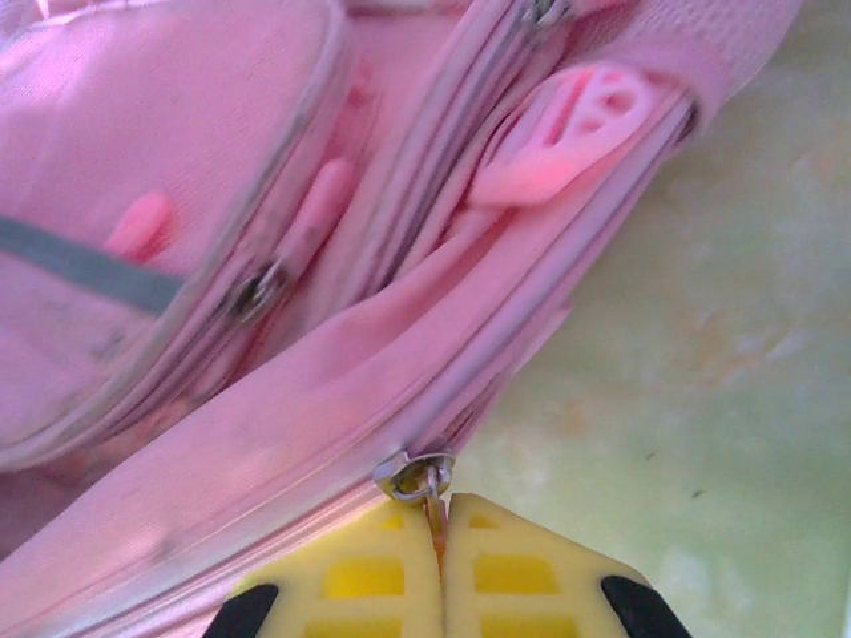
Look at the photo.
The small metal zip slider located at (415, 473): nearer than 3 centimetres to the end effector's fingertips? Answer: yes
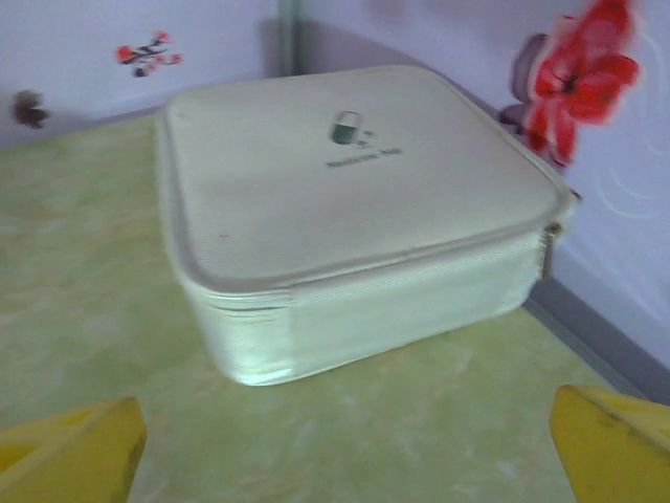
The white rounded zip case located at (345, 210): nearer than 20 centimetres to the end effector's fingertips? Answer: yes
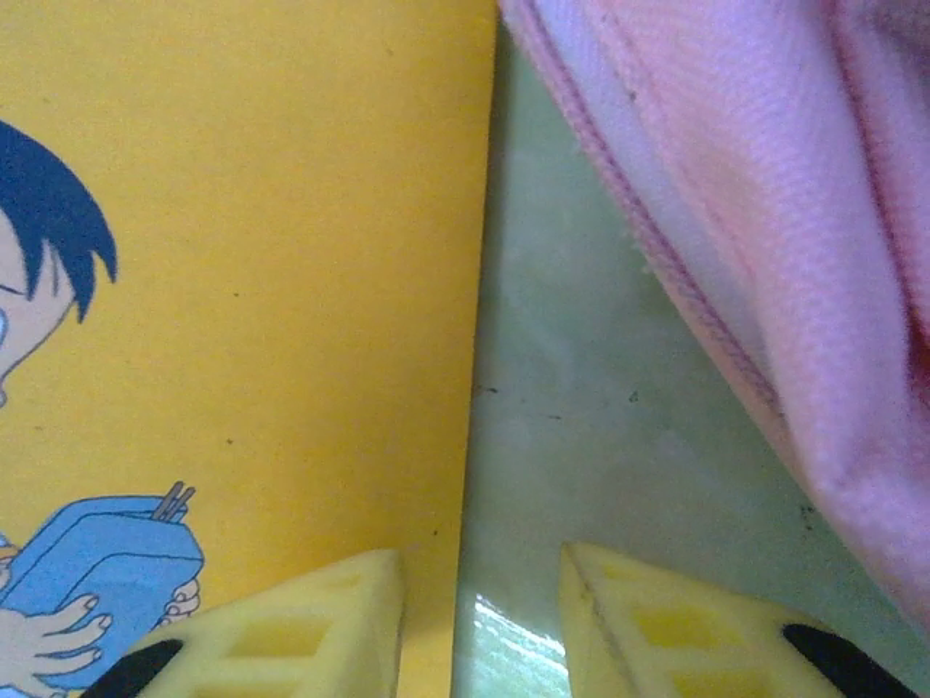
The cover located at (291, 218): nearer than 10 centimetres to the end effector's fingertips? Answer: yes
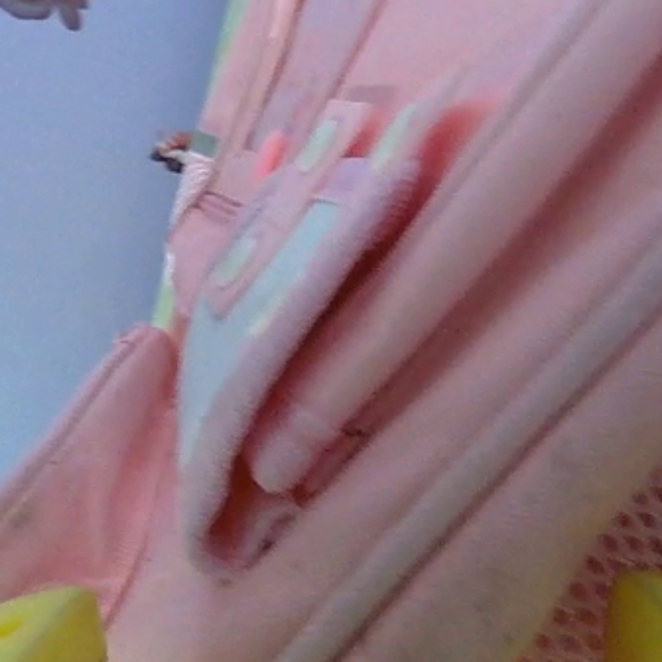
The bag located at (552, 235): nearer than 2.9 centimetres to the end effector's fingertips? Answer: no
